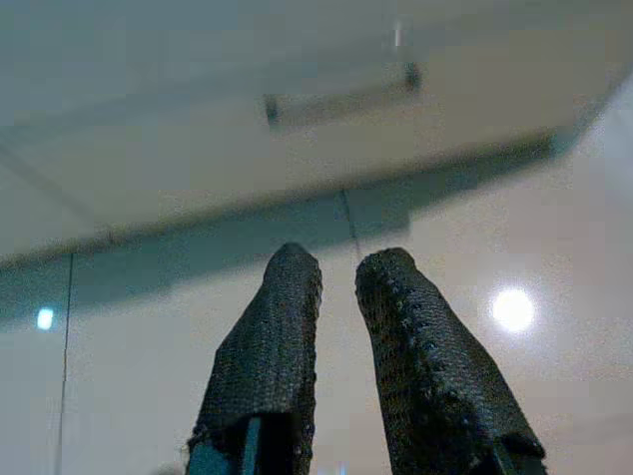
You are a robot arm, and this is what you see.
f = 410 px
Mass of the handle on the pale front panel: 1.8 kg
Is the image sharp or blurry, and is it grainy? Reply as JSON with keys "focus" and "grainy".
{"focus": "blurry", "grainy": true}

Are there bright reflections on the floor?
Yes, bright spots of light are reflected on the floor.

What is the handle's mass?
1.8 kg

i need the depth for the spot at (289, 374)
2.4 in.

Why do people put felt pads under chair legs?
Felt pads help keep chair legs from scratching the floor.

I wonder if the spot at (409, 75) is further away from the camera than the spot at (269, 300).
Yes.

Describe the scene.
Two dark, textured gripper fingers point up from the bottom of the view over a pale, shiny tiled floor. Beyond them is the light-coloured front of what looks like a cabinet or drawer, with a bar handle. Bright lights reflect off the floor.

